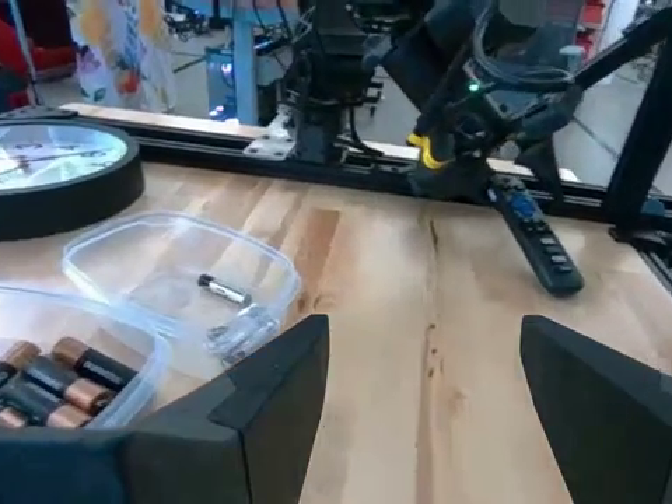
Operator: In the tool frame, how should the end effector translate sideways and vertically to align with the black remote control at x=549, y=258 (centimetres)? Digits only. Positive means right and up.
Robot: [14.0, -8.7]
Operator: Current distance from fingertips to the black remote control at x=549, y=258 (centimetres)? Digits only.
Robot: 33.3
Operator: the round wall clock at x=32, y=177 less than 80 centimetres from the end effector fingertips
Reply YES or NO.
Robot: YES
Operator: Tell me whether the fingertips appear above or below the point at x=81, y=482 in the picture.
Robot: above
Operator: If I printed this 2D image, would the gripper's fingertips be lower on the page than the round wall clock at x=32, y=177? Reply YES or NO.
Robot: YES
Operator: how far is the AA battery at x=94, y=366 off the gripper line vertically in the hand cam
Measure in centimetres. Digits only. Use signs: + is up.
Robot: -8.4
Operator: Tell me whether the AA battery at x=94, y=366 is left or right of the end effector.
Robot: left
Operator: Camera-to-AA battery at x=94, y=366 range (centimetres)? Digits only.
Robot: 24.5
